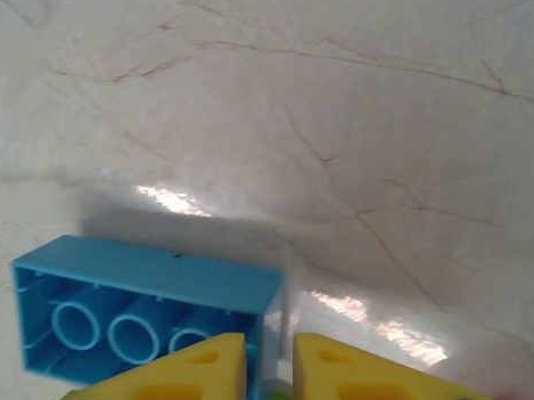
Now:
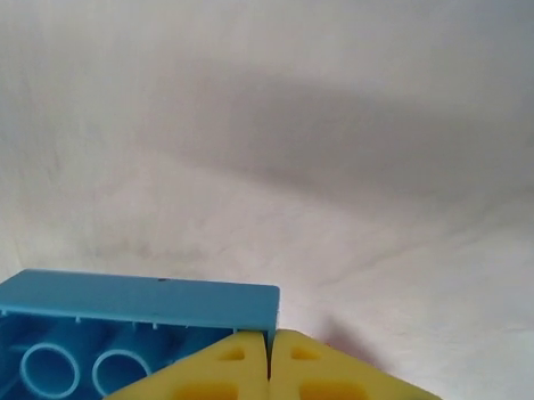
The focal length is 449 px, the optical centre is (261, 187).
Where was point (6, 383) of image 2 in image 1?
on the gripper
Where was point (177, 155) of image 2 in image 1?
[293, 24]
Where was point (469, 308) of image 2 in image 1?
out of view
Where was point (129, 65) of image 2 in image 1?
out of view
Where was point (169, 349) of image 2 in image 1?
on the gripper
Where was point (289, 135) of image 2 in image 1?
out of view
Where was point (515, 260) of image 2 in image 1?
out of view
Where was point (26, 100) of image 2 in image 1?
out of view
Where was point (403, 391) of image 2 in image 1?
on the gripper
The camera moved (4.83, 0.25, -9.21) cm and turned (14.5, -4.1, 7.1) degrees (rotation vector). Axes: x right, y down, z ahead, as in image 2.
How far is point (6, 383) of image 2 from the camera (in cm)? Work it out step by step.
Match in image 1: it moves with the camera, so can't triangulate
Estimated depth ≈ 10.2 cm
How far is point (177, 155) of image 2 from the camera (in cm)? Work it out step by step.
Match in image 1: (293, 24)
Lens distortion: small
Corrected for the turn = (293, 24) rotated by (-14.5, 4.1, -7.1) degrees = (310, 139)
Disparity in x = 310 - 177 = 133 px
Pixels from centre = 310 - 261 = 49 px
Depth = (focal length × move right - pixels from centre × move ahead) / disparity = (449 × 4.83 - 49 × (-9.21)) / 133 = (2168.67 - (-451.29)) / 133 = 2619.96 / 133 = 19.7 cm
